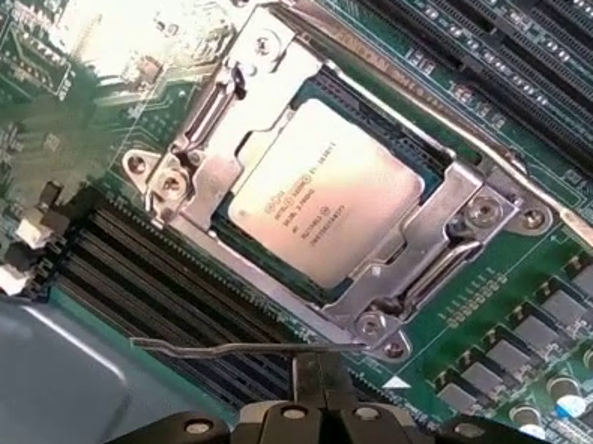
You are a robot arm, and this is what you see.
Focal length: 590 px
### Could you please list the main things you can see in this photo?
A processor in a metal socket frame, a green circuit board, black memory slots, metal levers and part of a dark gripper.

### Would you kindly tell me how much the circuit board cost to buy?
I can't tell from the photo.

### Given the surface at (529, 153) and the surface at (553, 419), return the one closer to the camera.
The surface at (529, 153).

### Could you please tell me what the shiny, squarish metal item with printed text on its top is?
A computer processor (CPU)

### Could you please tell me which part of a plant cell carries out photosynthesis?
The chloroplast

### What depth does the camera see the motherboard at (15, 24) at?
6.3 inches.

### Can you tell how far the thin retention lever at (219, 350) is from the camera?
7.3 inches.

### What's the depth to the surface at (264, 431)?
4.3 inches.

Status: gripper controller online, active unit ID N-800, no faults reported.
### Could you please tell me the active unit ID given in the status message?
N-800

